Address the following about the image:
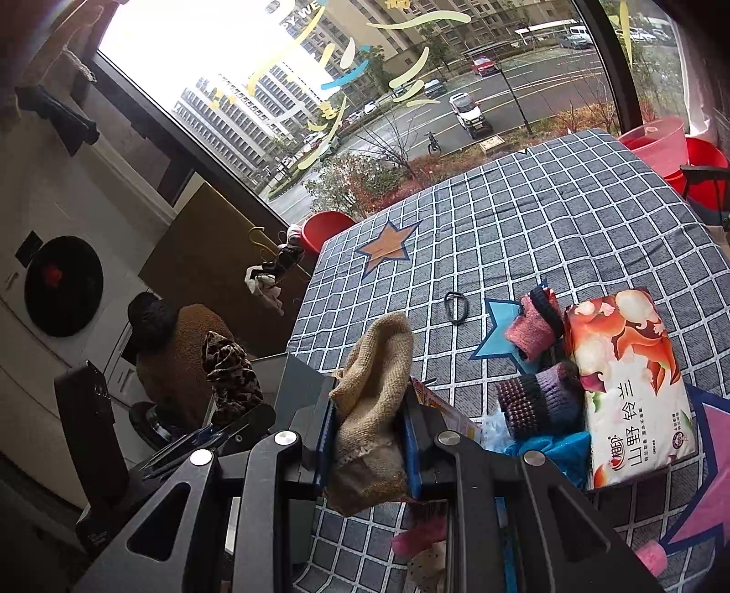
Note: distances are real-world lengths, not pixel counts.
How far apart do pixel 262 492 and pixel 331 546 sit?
31.4cm

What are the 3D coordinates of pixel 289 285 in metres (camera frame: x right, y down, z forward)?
(-0.401, -0.137, 1.409)

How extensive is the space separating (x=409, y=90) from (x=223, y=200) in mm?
928

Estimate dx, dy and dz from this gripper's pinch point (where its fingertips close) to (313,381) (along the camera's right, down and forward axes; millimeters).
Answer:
(-76, 60, 249)

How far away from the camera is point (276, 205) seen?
129.8 centimetres

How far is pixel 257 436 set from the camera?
16.7 cm

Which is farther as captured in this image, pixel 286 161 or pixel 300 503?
pixel 286 161

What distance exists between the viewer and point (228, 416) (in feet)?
0.537

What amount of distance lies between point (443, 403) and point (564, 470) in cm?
10.8

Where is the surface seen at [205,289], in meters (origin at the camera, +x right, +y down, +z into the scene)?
(-0.828, -0.114, 1.260)

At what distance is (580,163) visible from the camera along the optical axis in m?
0.334

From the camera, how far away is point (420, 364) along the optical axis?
0.346m

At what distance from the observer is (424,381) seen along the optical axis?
1.078ft

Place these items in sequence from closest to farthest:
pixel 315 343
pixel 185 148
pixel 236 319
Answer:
pixel 315 343 < pixel 185 148 < pixel 236 319

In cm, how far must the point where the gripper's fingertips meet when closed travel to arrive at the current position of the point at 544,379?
15.1

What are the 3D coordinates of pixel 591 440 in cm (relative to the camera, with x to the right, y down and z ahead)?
(15.6, 9.0, 13.5)

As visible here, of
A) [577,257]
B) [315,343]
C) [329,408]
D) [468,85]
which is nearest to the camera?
[329,408]

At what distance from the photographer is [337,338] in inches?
18.88

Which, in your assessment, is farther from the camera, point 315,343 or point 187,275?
point 187,275

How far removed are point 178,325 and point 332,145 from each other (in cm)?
90.0

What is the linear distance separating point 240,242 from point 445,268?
1.113m

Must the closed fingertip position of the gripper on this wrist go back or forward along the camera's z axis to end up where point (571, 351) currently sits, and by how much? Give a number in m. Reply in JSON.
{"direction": "forward", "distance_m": 0.062}

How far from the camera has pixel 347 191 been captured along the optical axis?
115.8 cm

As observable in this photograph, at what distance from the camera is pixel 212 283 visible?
1.257 metres

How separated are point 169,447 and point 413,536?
0.724 feet

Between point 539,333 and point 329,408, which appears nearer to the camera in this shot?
point 329,408

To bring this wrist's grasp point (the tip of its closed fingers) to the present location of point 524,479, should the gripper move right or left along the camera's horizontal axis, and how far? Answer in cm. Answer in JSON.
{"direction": "right", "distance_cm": 4.2}
